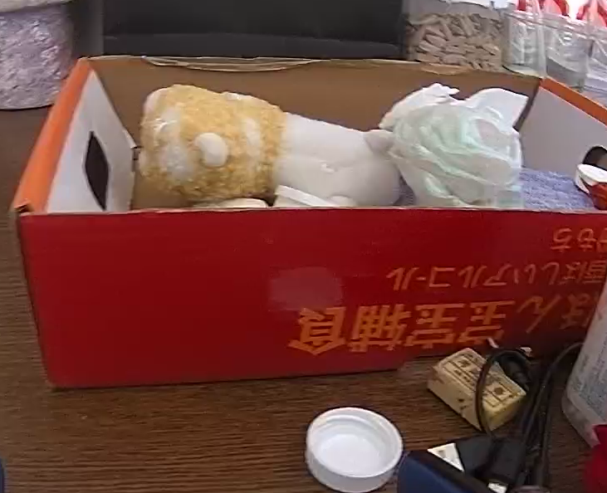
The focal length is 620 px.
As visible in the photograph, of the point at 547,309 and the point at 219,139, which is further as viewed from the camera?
the point at 219,139

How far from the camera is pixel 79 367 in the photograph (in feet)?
0.661

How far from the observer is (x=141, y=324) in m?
0.196

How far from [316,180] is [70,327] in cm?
15.9

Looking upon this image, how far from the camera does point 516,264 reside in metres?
0.217

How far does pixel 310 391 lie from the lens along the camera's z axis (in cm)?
22.1

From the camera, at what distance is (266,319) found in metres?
0.206

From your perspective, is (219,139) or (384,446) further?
(219,139)

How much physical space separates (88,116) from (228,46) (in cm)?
23.6

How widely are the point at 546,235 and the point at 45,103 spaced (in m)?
0.452

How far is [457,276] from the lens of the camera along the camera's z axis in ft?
0.702

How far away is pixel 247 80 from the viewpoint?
39.2cm

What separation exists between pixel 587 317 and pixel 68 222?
206 millimetres

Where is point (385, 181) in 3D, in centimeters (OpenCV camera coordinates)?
(4.2, -3.3, 31.4)

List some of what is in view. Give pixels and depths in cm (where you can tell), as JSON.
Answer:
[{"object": "black cable", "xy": [519, 420]}, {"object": "white bottle cap", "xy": [354, 449], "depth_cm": 18.7}]

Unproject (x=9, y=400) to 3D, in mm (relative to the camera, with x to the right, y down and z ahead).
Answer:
(-104, 55, 199)

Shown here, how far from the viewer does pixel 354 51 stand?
52.6cm

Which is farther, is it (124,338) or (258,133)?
(258,133)
